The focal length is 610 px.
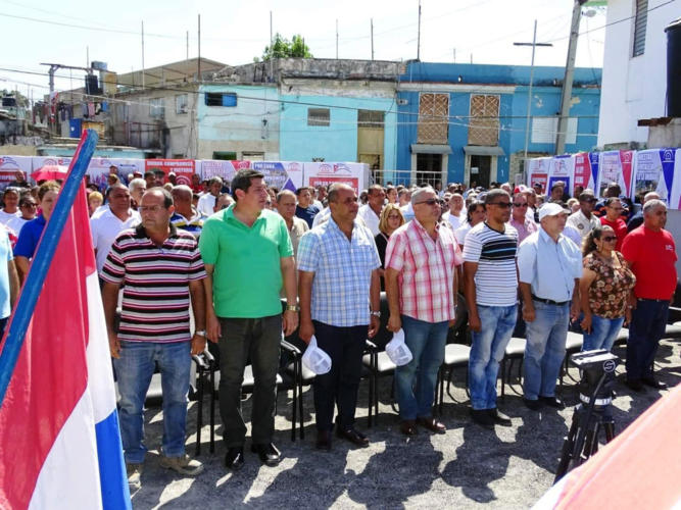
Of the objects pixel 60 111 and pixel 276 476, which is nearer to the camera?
pixel 276 476

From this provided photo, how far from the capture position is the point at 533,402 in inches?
212

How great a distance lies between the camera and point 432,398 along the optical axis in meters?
4.89

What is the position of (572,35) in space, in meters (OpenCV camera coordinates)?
(7.77, -7.37, 20.34)

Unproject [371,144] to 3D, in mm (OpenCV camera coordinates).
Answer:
(1548, -5599, 30688)

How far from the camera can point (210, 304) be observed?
3.93 metres

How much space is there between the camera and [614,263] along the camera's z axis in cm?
548

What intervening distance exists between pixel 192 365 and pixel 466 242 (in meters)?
2.35

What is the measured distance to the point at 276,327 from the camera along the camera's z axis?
13.5 feet

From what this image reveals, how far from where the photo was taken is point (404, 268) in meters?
4.63

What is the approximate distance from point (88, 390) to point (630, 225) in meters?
7.28

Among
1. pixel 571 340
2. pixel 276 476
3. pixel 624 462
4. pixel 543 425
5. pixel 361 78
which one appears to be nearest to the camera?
pixel 624 462

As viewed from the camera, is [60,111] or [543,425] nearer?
[543,425]

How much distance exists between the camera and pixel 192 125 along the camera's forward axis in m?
30.7

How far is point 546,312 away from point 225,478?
2.94 m

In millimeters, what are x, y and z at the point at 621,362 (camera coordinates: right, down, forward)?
(3094, 1187, 6691)

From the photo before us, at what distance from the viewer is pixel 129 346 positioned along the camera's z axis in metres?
3.78

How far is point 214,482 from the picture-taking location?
3938 millimetres

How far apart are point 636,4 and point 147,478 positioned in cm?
2003

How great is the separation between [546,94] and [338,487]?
30.2 m

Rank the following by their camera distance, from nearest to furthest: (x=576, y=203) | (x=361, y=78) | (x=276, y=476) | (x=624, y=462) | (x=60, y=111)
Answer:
1. (x=624, y=462)
2. (x=276, y=476)
3. (x=576, y=203)
4. (x=361, y=78)
5. (x=60, y=111)

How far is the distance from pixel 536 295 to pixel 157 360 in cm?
313

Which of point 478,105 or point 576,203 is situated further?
point 478,105
